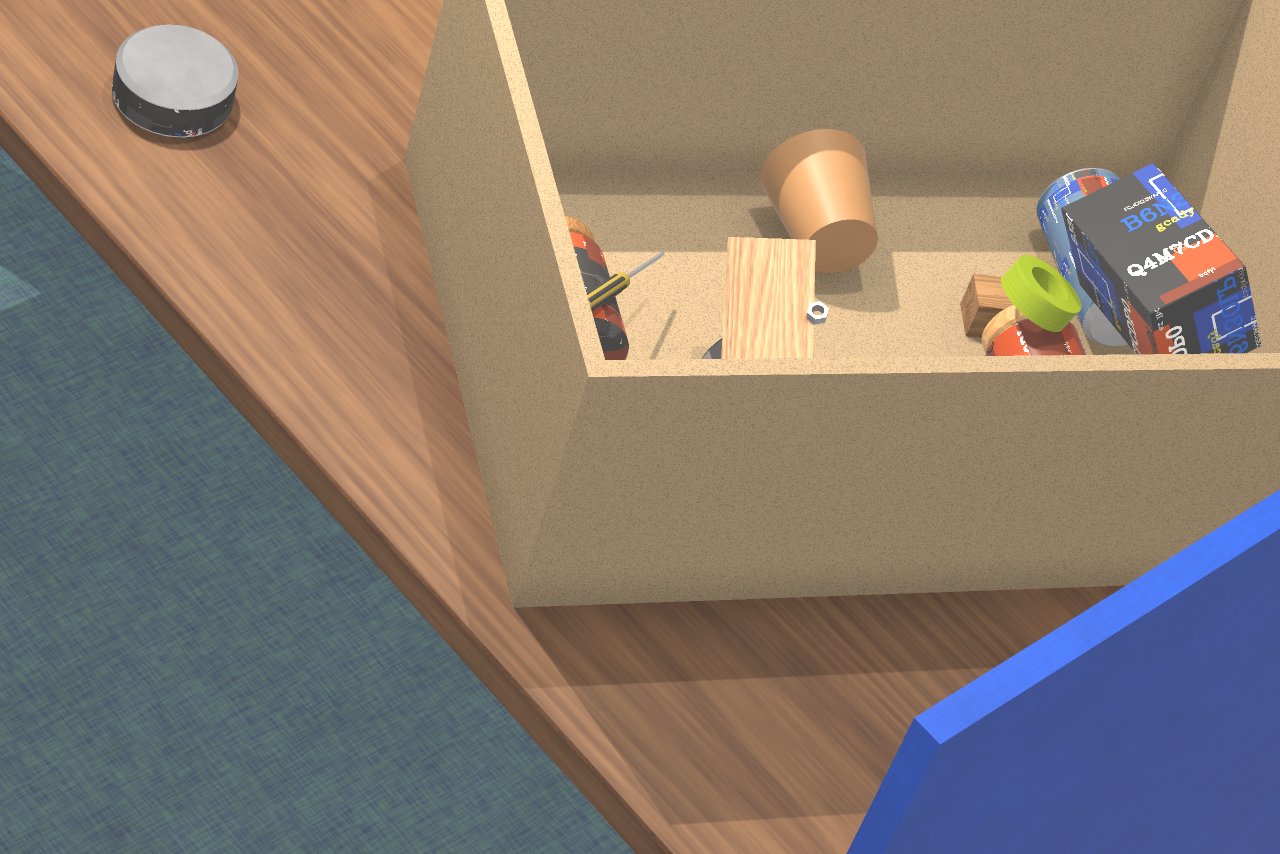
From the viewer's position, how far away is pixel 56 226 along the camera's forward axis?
10.254ft

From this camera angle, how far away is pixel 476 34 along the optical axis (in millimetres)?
2074

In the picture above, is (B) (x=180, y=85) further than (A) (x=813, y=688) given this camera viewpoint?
Yes

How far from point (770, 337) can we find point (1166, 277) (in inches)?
10.78

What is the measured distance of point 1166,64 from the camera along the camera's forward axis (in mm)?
2340

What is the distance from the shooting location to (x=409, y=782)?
9.147 feet

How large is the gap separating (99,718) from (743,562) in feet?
3.000

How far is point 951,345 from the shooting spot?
88.95 inches

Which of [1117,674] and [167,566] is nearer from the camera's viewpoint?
[1117,674]

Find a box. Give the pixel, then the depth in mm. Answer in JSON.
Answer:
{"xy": [1160, 269], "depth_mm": 2129}

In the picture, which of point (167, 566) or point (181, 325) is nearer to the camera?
point (181, 325)

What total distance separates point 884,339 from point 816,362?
348 millimetres

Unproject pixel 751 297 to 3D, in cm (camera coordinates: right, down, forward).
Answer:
(7.3, -8.5, 209.7)

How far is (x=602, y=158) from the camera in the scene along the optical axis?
7.499 ft

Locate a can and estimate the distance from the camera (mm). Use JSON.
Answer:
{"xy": [174, 81], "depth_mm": 2207}

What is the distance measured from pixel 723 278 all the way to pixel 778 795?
43.8cm

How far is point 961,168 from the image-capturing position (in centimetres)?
237.9

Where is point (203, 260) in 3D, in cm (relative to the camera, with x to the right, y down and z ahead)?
(-29.4, -11.2, 215.0)

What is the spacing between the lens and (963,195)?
2.368m
